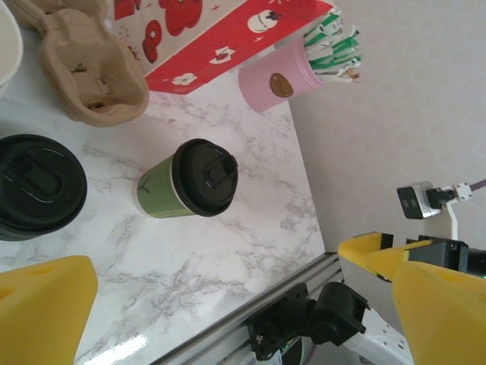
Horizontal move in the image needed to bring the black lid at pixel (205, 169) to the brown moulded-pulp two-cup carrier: left.
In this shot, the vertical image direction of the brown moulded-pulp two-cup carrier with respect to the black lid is up.
